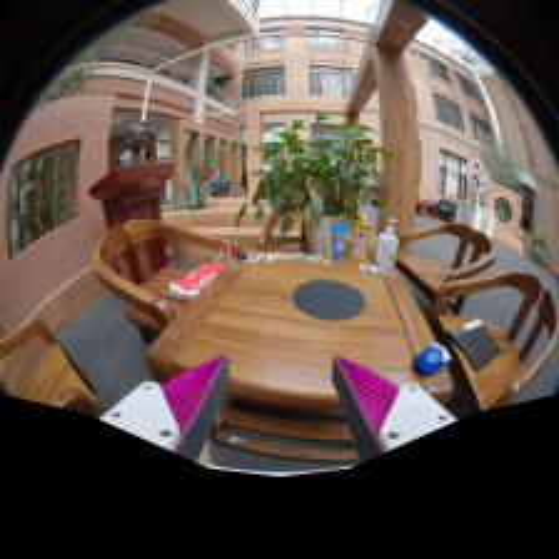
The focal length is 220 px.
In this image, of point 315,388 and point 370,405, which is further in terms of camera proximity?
point 315,388

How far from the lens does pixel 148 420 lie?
65 millimetres

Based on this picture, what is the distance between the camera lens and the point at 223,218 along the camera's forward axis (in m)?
2.450

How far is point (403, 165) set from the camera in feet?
4.825

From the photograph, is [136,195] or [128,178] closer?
[128,178]

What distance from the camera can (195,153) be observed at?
208.61 inches

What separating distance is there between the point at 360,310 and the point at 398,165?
161.4 centimetres

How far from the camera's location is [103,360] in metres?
0.951

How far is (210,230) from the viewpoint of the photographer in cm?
213.2

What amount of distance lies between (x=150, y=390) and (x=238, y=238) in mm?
1981

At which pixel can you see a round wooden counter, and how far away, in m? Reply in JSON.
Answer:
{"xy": [263, 338], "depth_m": 0.477}

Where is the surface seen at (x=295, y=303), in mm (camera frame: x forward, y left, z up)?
(602, -44, -67)

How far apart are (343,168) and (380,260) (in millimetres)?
553

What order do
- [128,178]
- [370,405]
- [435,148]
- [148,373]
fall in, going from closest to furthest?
[370,405], [148,373], [128,178], [435,148]

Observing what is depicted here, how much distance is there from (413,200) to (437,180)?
5940 millimetres

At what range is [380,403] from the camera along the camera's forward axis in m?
0.089

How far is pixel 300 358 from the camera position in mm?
423

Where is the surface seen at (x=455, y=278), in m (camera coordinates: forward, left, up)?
(0.828, -0.883, 0.003)
